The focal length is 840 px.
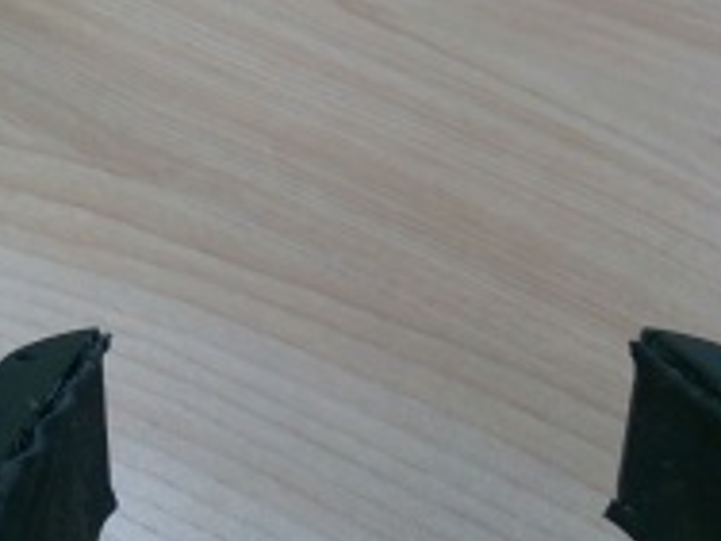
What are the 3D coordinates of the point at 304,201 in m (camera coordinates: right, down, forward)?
(-0.014, -0.017, 0.212)

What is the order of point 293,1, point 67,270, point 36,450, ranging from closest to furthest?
point 36,450 < point 67,270 < point 293,1

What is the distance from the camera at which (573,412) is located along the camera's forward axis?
0.186 metres

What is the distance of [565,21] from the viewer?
0.877 ft

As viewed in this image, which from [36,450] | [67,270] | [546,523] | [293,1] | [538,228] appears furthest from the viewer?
[293,1]

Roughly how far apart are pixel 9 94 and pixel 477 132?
127 mm

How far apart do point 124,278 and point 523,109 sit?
0.121 meters

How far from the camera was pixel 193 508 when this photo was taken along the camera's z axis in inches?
6.37

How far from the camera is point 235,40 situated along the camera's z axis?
245 mm

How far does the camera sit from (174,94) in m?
0.229

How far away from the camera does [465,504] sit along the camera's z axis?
170 mm

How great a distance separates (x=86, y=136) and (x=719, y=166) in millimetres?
170

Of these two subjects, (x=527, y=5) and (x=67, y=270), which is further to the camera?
(x=527, y=5)

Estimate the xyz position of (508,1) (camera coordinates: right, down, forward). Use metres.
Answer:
(0.045, -0.083, 0.269)

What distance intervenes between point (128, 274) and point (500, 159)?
0.337 feet

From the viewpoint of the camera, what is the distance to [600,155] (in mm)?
234

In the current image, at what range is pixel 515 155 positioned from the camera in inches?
9.06

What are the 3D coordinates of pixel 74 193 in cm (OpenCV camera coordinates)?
(-7.1, -1.9, 20.5)

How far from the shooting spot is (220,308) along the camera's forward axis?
191 millimetres

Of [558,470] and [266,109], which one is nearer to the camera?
[558,470]

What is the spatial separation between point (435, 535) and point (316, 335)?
51 mm

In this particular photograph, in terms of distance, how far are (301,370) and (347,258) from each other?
33 millimetres
